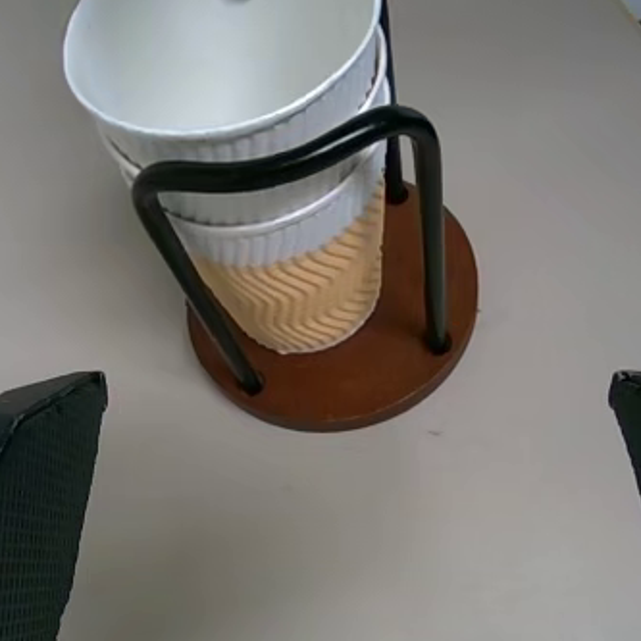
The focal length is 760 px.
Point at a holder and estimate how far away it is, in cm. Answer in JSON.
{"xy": [366, 380], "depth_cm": 24.5}
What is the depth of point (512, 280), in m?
0.26
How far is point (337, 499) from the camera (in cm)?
23.9
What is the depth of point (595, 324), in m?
0.25
